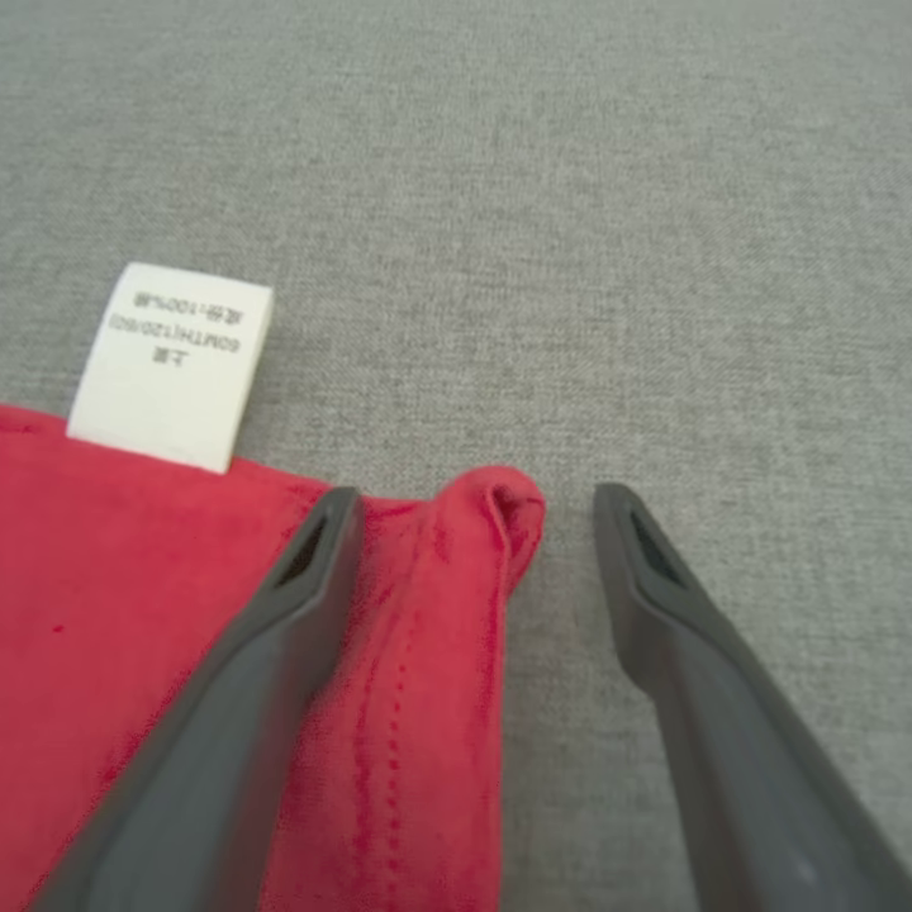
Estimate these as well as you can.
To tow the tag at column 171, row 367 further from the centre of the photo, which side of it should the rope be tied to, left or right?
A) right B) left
B) left

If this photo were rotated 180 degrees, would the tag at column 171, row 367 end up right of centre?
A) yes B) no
A) yes

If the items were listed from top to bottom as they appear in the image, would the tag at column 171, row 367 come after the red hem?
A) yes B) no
B) no

